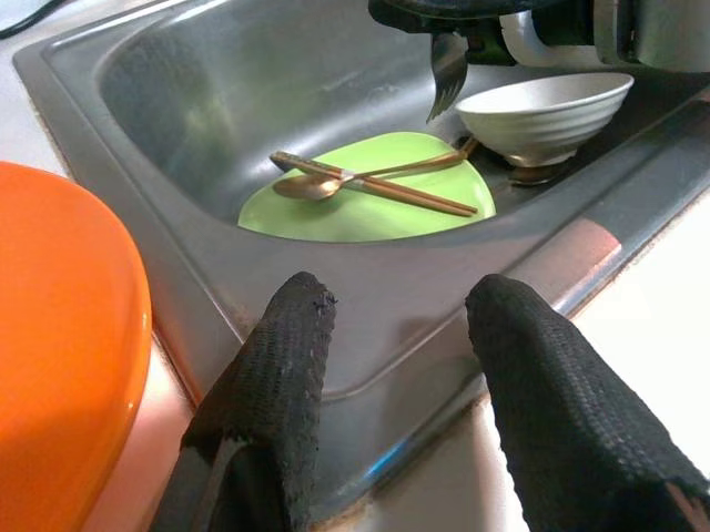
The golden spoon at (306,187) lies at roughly 386 mm from the camera.
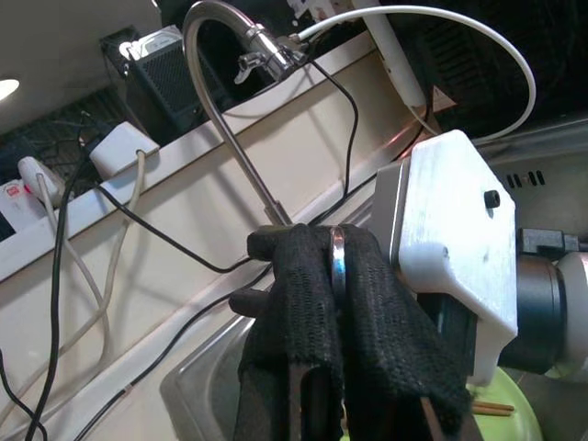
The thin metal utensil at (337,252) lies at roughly 86 mm from the camera.
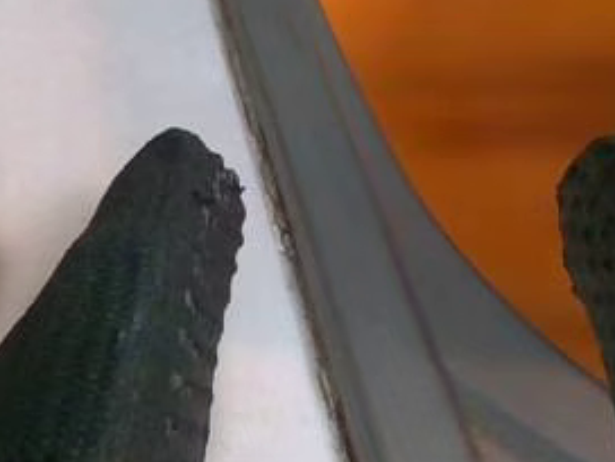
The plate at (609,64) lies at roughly 278 mm from the camera.
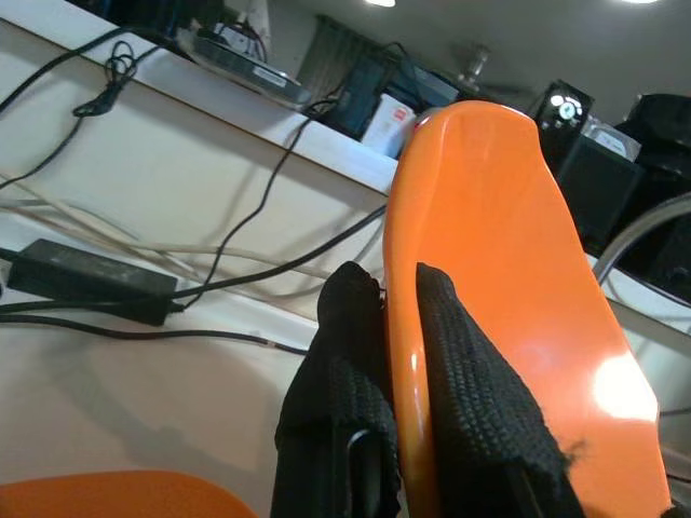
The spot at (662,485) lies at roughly 153 mm from the camera.
